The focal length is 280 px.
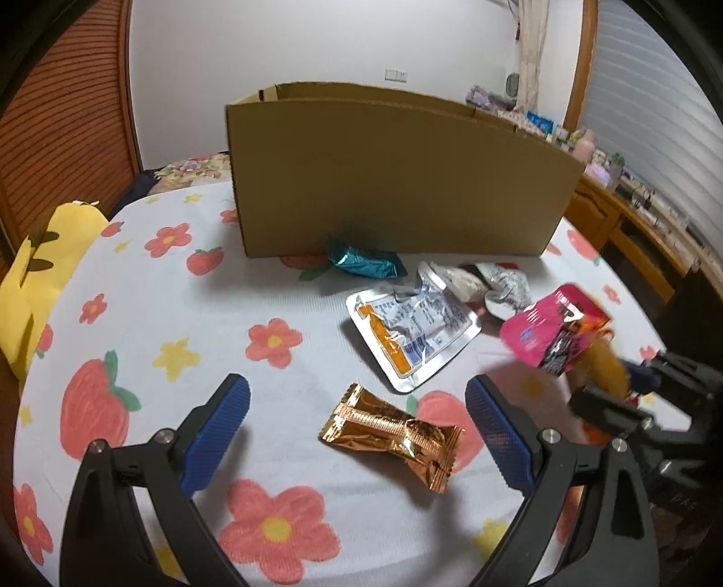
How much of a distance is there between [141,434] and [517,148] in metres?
0.310

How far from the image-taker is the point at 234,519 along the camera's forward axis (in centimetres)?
8.8

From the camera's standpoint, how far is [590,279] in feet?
0.825

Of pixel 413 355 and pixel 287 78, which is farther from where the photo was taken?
pixel 287 78

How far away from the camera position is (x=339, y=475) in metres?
0.112

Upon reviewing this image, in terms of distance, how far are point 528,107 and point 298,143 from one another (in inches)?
85.23

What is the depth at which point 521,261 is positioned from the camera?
0.251 meters

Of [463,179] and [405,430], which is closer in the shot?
[405,430]

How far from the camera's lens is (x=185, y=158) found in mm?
1557

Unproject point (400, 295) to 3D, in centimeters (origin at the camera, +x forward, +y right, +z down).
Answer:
(18.1, 2.7, -0.3)

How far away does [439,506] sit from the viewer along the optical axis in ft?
0.337

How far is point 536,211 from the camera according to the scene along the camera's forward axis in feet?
0.698

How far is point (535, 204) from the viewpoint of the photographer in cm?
20.6

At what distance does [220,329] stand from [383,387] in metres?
0.107

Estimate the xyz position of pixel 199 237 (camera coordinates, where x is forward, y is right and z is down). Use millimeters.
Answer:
(225, -149, -59)

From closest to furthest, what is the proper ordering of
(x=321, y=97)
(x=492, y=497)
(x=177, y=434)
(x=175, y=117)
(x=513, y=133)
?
(x=177, y=434) < (x=492, y=497) < (x=513, y=133) < (x=321, y=97) < (x=175, y=117)

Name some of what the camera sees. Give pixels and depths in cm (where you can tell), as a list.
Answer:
- teal wrapper (363, 264): 19.1 cm
- open cardboard box (398, 180): 17.7 cm
- crumpled silver packet (505, 289): 18.6 cm
- wooden cabinet (633, 225)
- silver pouch (416, 334): 16.4 cm
- gold wrapper (393, 433): 11.3 cm

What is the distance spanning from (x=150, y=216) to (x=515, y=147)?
0.374 metres
